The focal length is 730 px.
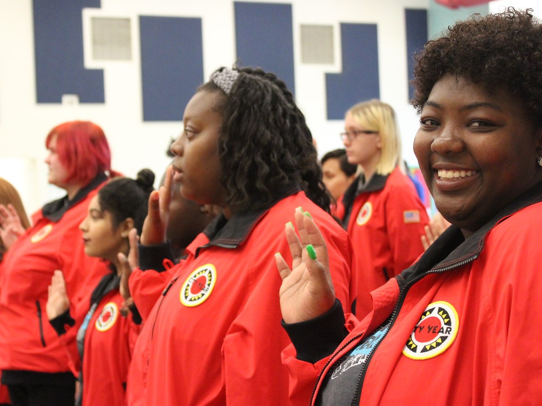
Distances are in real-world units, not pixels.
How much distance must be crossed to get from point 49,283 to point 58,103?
6.76 meters

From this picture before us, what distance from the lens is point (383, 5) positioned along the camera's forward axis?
11135 millimetres

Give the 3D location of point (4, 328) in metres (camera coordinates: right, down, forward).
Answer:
(-1.24, 0.59, 3.36)

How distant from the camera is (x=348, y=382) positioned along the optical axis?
1285 millimetres

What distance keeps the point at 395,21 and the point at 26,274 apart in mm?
8936

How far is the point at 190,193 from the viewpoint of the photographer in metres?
2.08

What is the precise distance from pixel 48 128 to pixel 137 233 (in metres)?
7.20

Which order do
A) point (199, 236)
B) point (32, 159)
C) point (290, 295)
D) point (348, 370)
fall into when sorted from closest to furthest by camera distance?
point (348, 370)
point (290, 295)
point (199, 236)
point (32, 159)

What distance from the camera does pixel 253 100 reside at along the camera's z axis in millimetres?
2040

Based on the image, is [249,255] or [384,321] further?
[249,255]

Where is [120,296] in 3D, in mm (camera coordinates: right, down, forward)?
(-589, 367, 2849)

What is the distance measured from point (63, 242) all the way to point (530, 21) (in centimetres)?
259

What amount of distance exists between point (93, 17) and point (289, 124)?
8.54 meters

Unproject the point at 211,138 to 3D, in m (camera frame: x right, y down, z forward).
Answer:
(-0.17, -0.18, 2.04)

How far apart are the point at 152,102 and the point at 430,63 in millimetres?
8978

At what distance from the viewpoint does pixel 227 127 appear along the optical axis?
2017mm

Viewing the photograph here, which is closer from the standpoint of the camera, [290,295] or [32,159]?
[290,295]

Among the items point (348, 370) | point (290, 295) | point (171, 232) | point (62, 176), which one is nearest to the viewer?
point (348, 370)

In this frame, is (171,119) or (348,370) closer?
(348,370)

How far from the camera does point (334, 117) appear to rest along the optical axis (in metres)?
10.7

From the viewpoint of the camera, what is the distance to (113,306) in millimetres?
2810

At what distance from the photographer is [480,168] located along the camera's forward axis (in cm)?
124

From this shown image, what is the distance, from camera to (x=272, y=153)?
2001 mm
